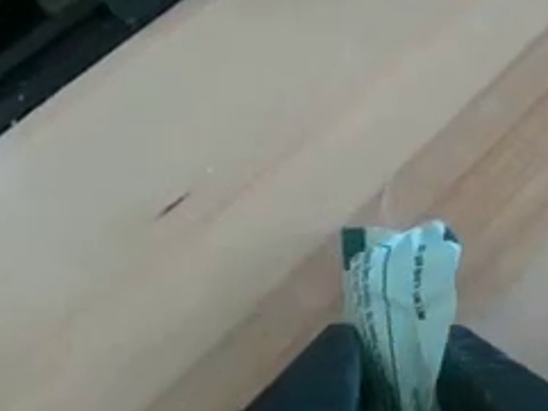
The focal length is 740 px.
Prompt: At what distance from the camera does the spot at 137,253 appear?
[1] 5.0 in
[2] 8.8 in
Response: [1] 5.0 in

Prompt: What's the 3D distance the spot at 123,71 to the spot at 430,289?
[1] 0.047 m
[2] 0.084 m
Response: [2] 0.084 m

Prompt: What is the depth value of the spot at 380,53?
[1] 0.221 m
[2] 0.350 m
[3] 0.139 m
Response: [3] 0.139 m

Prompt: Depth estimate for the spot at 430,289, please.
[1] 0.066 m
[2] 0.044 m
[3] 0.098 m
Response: [3] 0.098 m

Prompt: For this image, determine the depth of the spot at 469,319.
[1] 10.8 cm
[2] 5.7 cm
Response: [1] 10.8 cm

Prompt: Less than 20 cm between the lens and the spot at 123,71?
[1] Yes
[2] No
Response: [1] Yes

